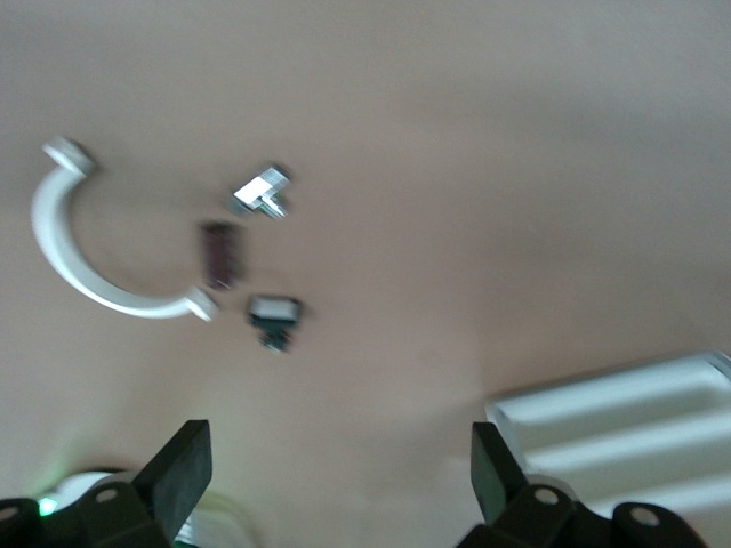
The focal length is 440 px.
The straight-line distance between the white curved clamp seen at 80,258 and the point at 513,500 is 46.6 cm.
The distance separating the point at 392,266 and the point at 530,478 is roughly 34.1 cm.
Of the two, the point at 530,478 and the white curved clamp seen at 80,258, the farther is the white curved clamp seen at 80,258.
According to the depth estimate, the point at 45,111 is 36.8 cm from the camera.
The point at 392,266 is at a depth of 45.5 cm.
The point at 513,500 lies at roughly 10.8 cm from the camera.
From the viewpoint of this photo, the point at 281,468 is 60.7 cm away.
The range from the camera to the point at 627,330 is 50.9 cm.
